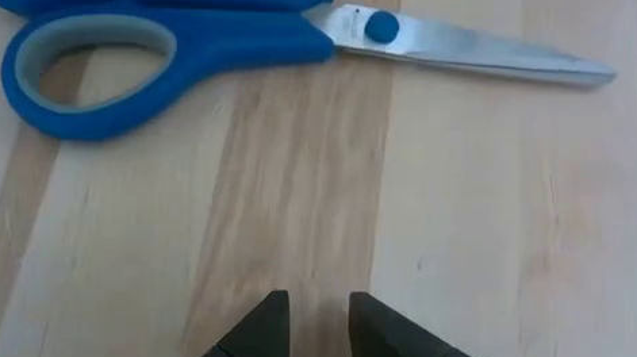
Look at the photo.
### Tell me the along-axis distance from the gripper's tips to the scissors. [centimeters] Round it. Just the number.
4

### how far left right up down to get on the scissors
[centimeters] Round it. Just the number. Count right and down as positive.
-3, -7

